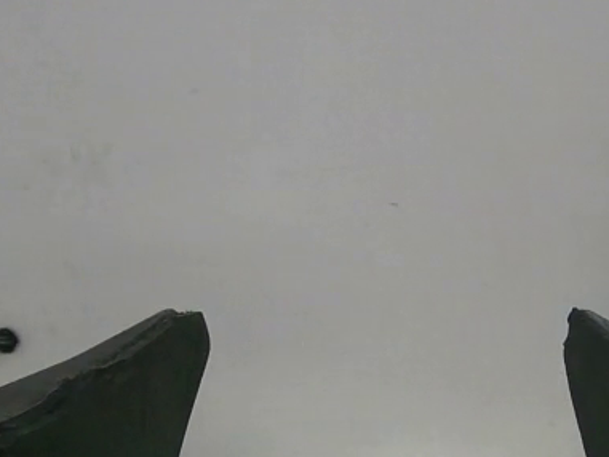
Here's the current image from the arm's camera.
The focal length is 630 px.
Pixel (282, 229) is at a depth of 45.5cm.
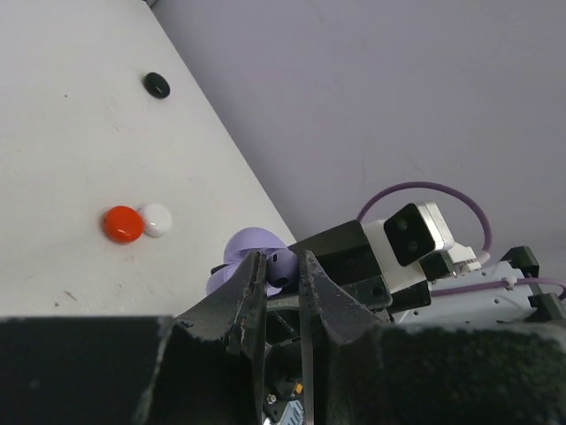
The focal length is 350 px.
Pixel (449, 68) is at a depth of 62.6cm.
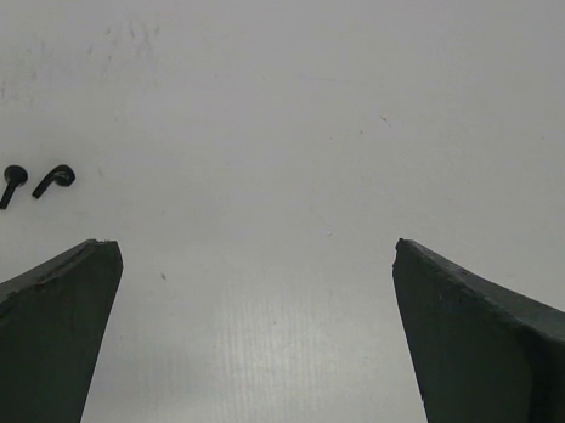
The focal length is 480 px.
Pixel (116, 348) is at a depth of 32.3cm.
